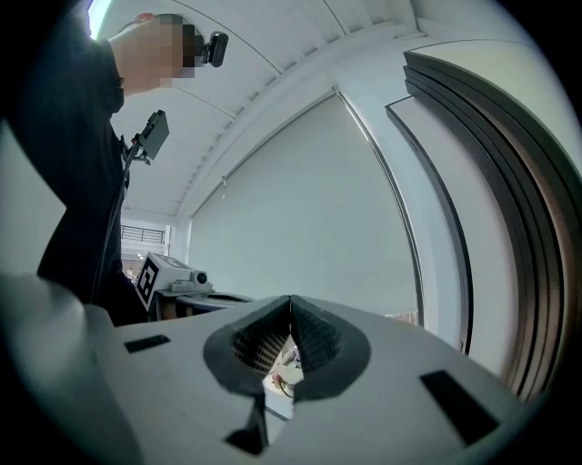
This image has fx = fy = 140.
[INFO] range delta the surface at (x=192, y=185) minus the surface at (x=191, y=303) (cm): 209.6
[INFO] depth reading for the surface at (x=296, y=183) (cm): 105.8
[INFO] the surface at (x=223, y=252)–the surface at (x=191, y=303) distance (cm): 175.3
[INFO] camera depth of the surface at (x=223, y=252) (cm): 168.2
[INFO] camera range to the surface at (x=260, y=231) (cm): 126.1
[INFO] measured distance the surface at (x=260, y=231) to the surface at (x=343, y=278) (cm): 82.3
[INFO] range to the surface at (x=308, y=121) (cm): 105.8
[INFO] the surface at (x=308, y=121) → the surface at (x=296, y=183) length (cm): 64.2
